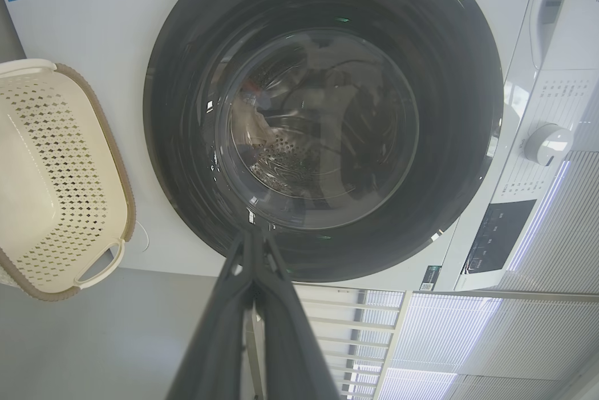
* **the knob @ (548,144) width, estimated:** 0.046 m
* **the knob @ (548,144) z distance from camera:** 0.319 m
